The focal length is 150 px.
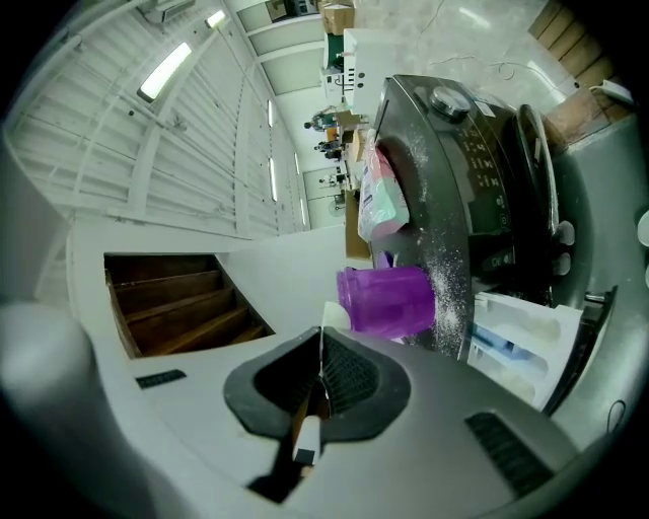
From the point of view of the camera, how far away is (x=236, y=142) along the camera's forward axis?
7.919ft

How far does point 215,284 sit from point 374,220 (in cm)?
184.5

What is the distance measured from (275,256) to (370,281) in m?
1.610

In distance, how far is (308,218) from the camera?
505.0 cm

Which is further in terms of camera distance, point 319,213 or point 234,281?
point 319,213

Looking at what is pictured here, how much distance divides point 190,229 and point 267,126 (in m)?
4.450

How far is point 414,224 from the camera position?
0.270 m

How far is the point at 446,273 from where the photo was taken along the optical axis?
0.186 m

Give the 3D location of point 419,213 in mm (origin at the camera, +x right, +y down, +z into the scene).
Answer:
(171, -73, 243)

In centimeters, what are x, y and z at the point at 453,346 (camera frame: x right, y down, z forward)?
(19.2, 13.7, 16.4)

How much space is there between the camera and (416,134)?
0.184 m

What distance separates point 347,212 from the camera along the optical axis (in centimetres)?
117.3

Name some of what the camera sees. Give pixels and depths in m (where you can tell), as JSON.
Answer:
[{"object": "open white detergent drawer", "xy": [522, 336]}, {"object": "white scoop", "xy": [306, 431]}, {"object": "purple bowl", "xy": [385, 299], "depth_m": 0.234}]

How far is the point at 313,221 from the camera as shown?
16.545ft

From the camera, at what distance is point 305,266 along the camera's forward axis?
1.711 meters

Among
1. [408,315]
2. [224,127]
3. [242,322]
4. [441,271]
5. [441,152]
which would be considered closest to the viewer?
[441,152]

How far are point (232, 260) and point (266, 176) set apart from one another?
114.03 inches

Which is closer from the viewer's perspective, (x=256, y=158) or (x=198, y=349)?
(x=198, y=349)
